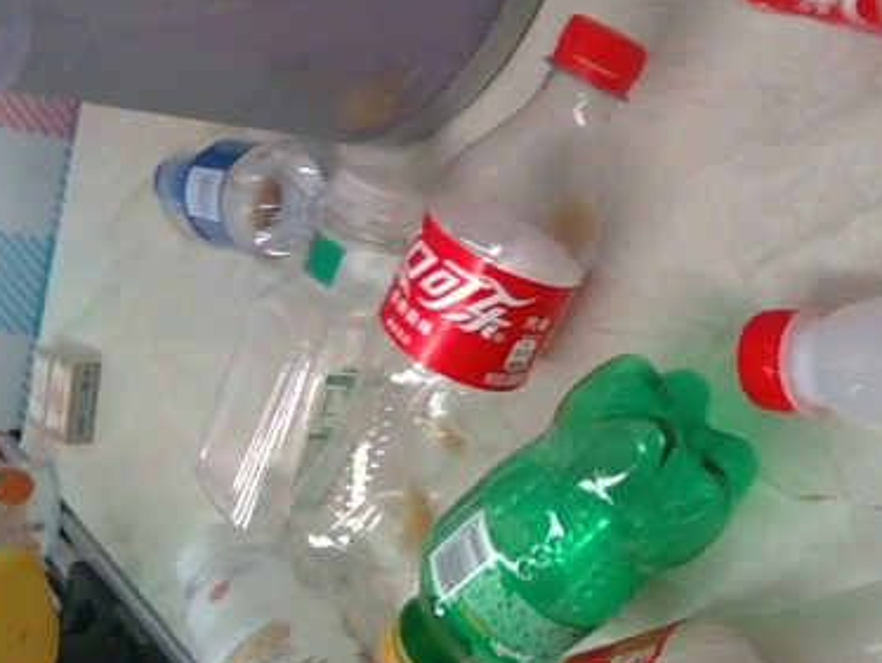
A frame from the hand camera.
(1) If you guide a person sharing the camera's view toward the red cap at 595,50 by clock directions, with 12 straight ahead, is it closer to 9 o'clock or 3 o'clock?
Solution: 3 o'clock.
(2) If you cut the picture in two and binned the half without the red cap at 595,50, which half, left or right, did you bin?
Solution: Left.
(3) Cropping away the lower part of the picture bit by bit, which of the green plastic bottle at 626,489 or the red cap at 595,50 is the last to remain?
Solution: The red cap.
